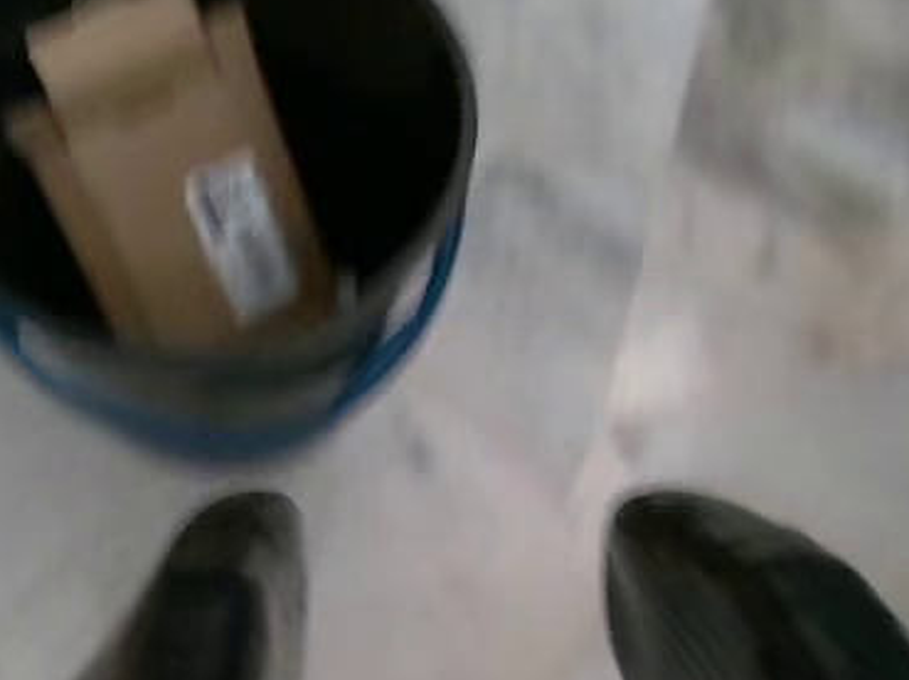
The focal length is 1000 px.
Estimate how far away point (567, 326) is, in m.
0.783
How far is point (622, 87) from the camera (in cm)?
84.3
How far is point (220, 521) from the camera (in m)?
0.081
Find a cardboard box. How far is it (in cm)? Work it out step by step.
Pixel: (156, 149)
Edge pixels: (55, 209), (278, 132)
Size in pixels = sqrt((278 - 55)**2 + (209 - 132)**2) = 236 px
True size ~ 14.9 cm
Distance = focal length * true size / size in pixels = 1000 * 14.9 / 236 = 63.1 cm
